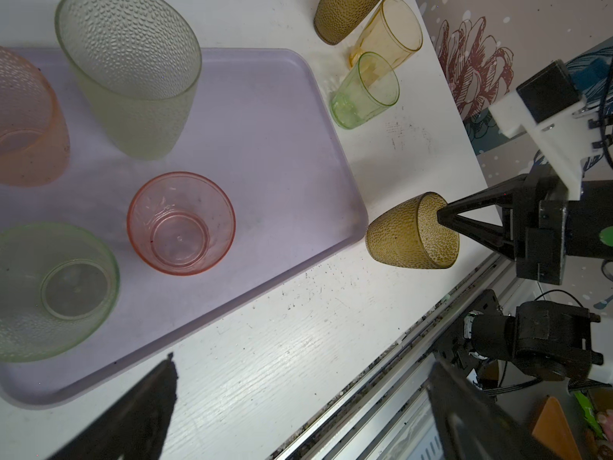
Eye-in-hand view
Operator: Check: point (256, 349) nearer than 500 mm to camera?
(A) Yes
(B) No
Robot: A
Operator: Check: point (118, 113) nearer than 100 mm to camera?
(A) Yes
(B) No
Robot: B
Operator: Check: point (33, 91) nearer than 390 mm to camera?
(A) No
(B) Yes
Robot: B
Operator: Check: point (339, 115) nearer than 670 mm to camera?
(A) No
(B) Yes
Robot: B
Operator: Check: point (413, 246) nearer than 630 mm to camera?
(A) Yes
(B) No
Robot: A
